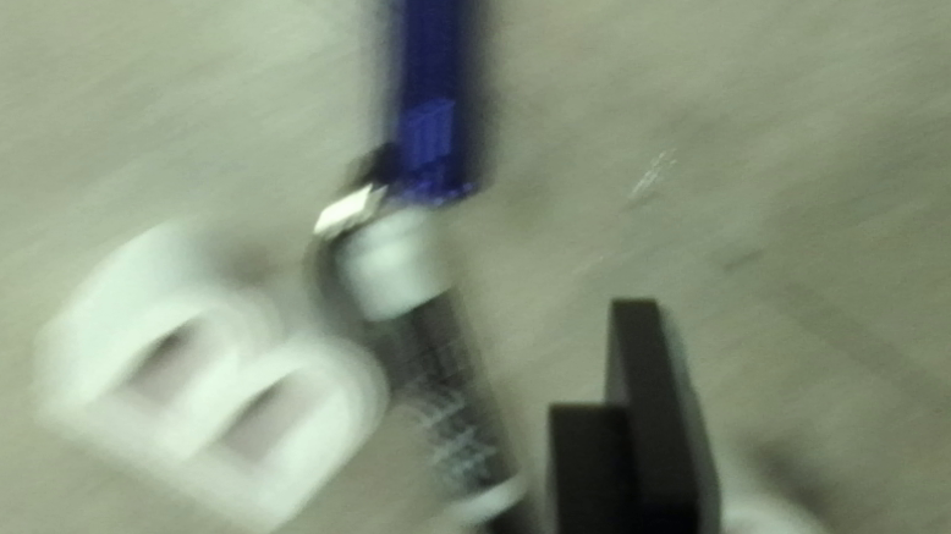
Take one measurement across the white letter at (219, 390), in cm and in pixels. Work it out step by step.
Real size ≈ 7.8 cm
Edges: (74, 289), (337, 472)
Apparent size = √((337 − 74)² + (472 − 289)²) = 320 px
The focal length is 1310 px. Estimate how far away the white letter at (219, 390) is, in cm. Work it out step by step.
Depth = focal length × real size ÷ apparent size = 1310 × 7.8 ÷ 320 = 31.9 cm
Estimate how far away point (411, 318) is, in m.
0.33
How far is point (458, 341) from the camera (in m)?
0.35
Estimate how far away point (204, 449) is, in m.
0.31
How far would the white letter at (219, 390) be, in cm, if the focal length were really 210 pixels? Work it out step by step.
Depth = focal length × real size ÷ apparent size = 210 × 7.8 ÷ 320 = 5.1 cm
